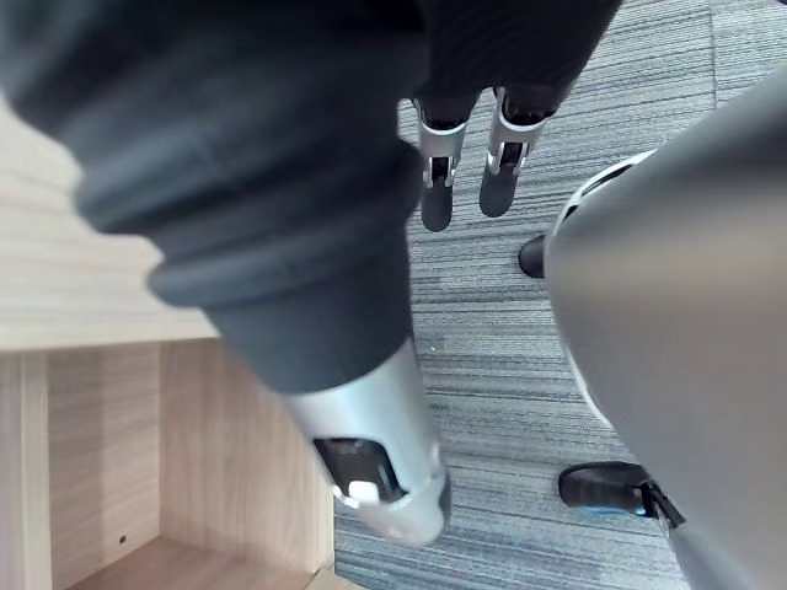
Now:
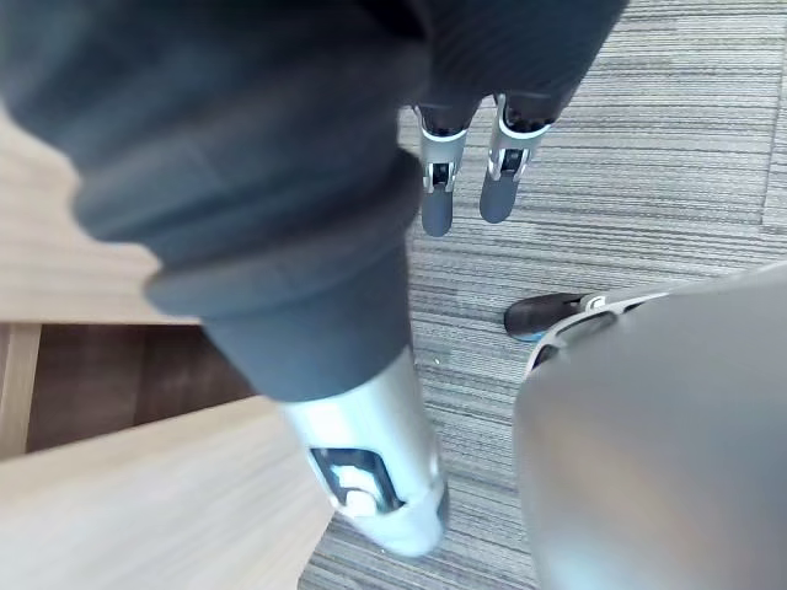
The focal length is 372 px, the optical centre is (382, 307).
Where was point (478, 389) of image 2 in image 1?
[476, 368]
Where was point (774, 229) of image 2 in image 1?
hidden
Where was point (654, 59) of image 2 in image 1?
hidden
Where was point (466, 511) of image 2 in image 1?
[483, 488]
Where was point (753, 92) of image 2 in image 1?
[686, 37]
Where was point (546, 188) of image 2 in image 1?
hidden
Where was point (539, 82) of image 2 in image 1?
on the gripper
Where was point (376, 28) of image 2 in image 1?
on the gripper
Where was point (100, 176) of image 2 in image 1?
on the gripper
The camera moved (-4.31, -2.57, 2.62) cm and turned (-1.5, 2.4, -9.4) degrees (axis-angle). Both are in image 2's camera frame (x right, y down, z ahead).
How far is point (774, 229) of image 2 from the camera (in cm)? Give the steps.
Match in image 1: hidden, so can't triangulate
Depth by eye ≈ 47.9 cm
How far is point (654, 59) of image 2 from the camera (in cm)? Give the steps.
Match in image 1: hidden, so can't triangulate
Depth by eye ≈ 52.7 cm
